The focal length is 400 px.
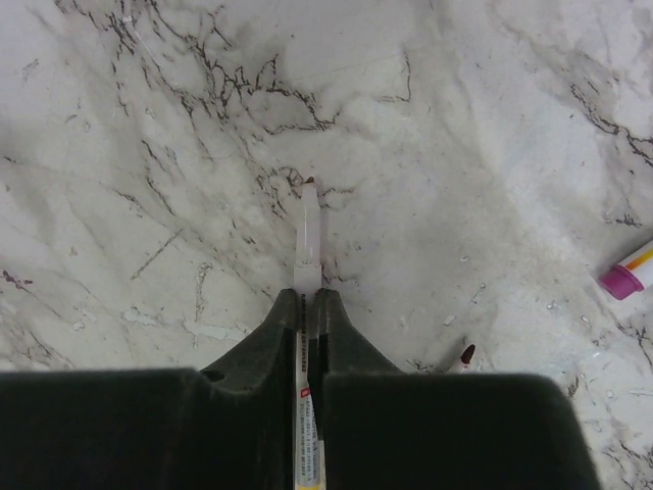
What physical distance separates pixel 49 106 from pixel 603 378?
9.04 inches

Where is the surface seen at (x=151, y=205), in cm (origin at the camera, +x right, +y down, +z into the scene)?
(-6.8, -1.6, 15.4)

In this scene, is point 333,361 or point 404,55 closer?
point 333,361

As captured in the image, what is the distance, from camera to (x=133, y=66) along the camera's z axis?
14.3 centimetres

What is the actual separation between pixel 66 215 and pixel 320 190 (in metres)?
0.104

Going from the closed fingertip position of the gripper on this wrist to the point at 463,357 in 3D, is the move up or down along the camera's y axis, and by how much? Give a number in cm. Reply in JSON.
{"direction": "down", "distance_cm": 2.3}

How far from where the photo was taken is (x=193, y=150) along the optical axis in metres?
0.147

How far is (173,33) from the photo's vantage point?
13.9 centimetres

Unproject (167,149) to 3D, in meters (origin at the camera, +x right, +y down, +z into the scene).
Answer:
(-0.059, -0.036, 0.148)

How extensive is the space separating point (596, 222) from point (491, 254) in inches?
1.38

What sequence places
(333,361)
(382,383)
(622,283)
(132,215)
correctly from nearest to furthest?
(382,383), (333,361), (622,283), (132,215)

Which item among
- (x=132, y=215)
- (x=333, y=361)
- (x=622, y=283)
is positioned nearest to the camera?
(x=333, y=361)

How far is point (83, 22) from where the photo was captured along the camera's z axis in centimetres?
14.2

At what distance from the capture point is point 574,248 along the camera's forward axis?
13.6cm

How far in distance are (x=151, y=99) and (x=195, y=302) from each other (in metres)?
0.078

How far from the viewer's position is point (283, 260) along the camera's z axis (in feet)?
0.497

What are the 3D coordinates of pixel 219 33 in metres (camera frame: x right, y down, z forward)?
(-0.037, -0.073, 0.136)

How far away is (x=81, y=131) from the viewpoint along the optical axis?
0.151m

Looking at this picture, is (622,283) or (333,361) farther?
(622,283)

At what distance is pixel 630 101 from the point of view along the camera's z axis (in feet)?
0.406

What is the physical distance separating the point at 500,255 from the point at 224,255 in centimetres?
10.1

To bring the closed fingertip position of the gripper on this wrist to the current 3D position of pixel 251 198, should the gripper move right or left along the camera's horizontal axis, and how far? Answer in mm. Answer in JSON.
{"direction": "left", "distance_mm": 21}

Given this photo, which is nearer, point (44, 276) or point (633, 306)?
point (633, 306)

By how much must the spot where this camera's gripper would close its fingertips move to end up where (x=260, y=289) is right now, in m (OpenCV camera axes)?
(-0.019, -0.002, 0.006)

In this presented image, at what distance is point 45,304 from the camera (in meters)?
0.171

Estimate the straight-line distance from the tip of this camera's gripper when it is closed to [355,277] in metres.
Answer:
0.018

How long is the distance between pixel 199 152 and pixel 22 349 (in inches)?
4.91
